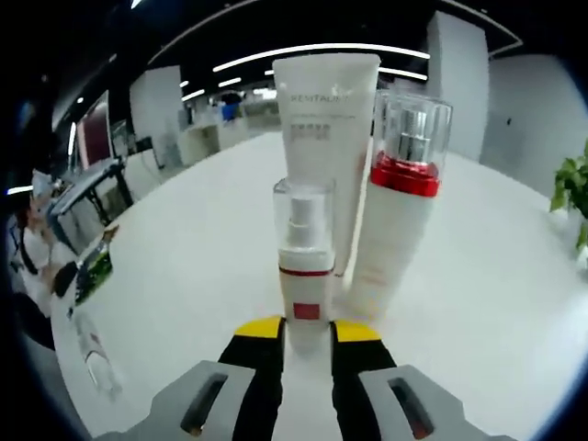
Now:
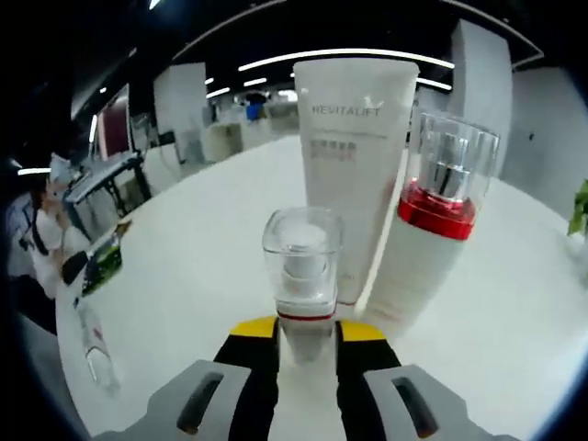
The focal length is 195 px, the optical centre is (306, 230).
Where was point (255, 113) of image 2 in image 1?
[231, 113]
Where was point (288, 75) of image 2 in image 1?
[263, 74]
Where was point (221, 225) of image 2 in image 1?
[207, 220]
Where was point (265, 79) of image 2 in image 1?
[240, 79]
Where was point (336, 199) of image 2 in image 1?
[316, 174]
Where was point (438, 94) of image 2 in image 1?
[415, 84]
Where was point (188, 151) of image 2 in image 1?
[166, 155]
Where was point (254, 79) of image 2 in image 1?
[228, 79]
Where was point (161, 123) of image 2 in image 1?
[138, 130]
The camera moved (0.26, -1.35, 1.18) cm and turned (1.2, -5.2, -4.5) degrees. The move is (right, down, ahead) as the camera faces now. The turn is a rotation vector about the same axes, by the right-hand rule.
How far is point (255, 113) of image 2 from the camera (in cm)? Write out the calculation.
Match in image 1: (231, 113)
Lens distortion: too large to triangulate
Depth by eye ≈ 237.6 cm
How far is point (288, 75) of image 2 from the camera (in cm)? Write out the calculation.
Match in image 1: (263, 74)
Lens distortion: too large to triangulate
Depth by eye ≈ 326.8 cm
